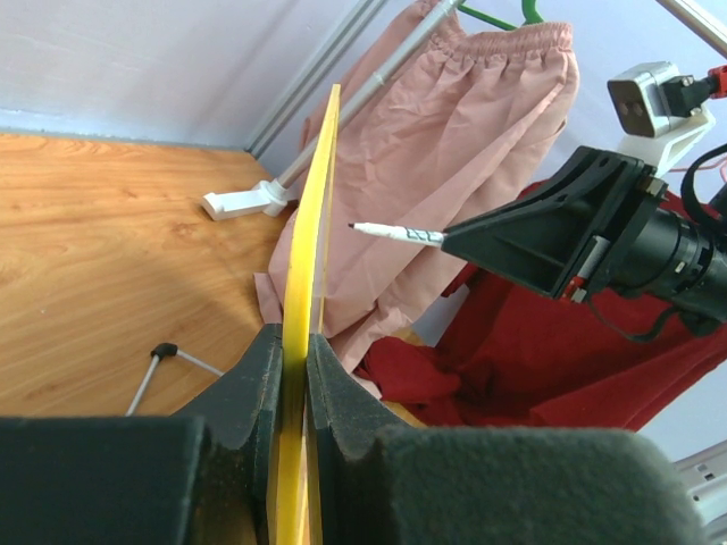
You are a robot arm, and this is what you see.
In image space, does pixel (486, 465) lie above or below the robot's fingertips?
In the 2D image, pixel (486, 465) is below the robot's fingertips.
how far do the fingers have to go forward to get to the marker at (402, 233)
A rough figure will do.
17 cm or so.
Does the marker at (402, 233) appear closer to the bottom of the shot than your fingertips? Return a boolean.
False.
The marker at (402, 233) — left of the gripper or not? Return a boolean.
False
